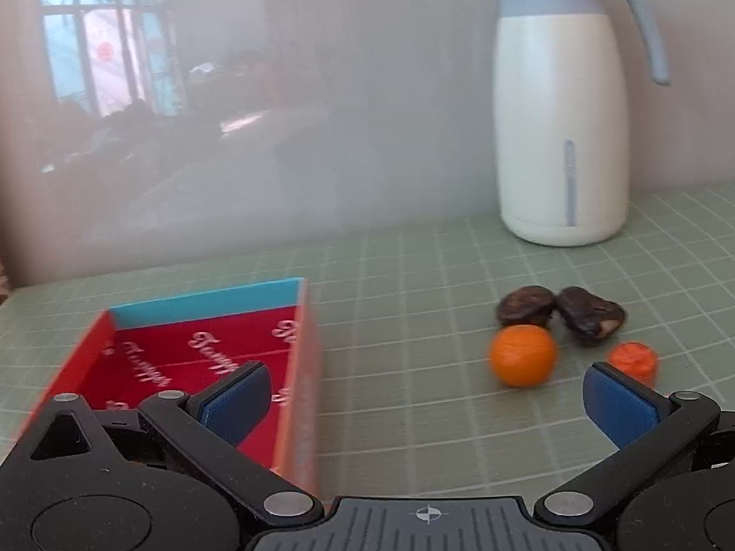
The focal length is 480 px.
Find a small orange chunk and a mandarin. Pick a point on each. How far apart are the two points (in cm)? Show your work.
Small orange chunk: at (634, 359), depth ≈ 24.6 cm
Mandarin: at (522, 354), depth ≈ 25.9 cm
Offset across the image ≈ 6.3 cm
Depth offset = 25.9 − 24.6 = 1.3 cm
Straight-line distance = √(offset across the image² + depth offset²) = √(6.3² + 1.3²) = 6.4 cm
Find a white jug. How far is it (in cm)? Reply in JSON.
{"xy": [564, 129], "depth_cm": 37.9}
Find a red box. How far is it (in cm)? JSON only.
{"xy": [299, 321], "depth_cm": 26.2}
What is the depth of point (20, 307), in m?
0.441
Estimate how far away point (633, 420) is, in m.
0.101
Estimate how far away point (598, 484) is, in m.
0.065
